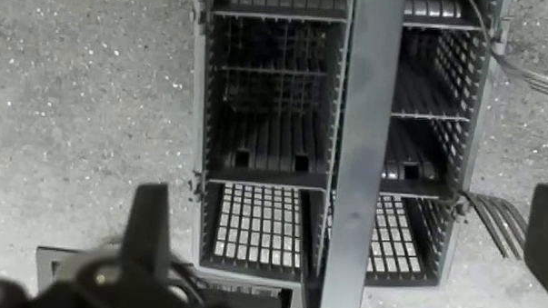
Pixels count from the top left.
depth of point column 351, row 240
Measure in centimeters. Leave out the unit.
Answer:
28.5
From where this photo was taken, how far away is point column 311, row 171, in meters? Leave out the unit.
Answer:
0.404
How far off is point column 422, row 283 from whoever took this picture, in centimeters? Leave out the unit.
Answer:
40.9
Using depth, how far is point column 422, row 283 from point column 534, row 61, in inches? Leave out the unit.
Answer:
7.0
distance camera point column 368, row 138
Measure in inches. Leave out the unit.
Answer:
10.3
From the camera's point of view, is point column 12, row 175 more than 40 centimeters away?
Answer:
Yes.
